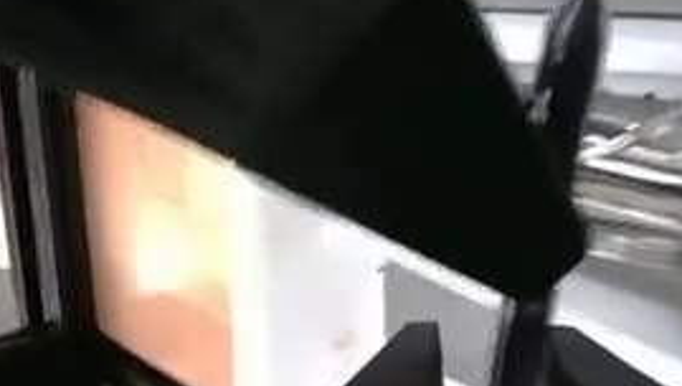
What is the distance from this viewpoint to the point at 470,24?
7.6cm

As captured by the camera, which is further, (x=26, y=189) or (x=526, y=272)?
(x=26, y=189)

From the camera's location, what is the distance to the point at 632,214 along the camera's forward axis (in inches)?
6.98

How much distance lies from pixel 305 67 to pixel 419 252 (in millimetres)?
23

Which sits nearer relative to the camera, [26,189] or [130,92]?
[130,92]

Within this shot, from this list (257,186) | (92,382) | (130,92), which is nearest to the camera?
(130,92)

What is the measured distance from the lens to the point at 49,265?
46.5 cm

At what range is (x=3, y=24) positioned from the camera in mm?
73

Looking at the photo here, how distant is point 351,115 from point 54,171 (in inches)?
15.81

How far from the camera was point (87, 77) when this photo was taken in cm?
7.6

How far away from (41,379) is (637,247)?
37.4cm

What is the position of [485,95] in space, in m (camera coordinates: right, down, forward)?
(0.014, -0.009, 0.079)

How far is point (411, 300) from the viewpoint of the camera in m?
0.263

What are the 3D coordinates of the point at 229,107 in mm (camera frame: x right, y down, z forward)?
(-10, -8, 78)

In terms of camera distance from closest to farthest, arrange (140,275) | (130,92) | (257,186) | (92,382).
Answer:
(130,92) < (257,186) < (140,275) < (92,382)

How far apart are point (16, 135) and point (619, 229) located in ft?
1.209

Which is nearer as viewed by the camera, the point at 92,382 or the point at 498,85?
the point at 498,85

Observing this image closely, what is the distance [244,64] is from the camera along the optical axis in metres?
0.077

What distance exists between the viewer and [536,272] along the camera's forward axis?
88mm

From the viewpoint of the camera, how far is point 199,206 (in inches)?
14.62

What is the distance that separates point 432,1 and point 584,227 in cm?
3.0

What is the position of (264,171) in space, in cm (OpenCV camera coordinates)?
(-0.7, -0.2, 8.1)
